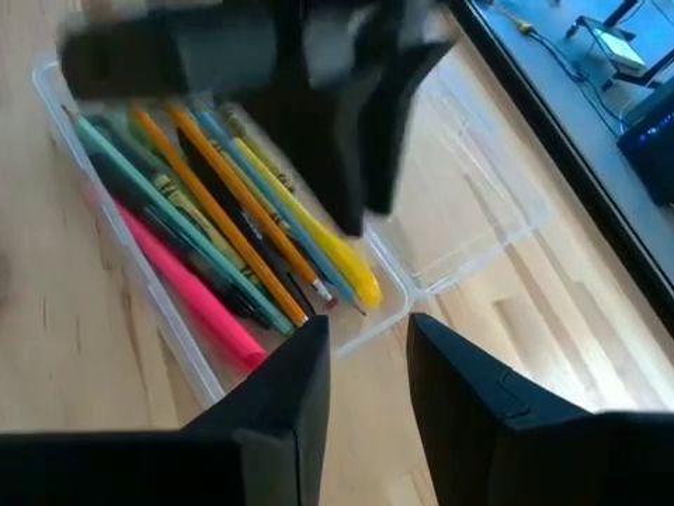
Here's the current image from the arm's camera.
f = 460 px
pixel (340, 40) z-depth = 13 cm
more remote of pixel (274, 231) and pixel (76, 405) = pixel (274, 231)
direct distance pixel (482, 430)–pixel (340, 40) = 11 cm
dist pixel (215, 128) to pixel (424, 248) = 16 cm
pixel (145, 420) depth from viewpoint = 19 cm
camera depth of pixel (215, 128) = 28 cm
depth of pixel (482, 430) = 6 cm
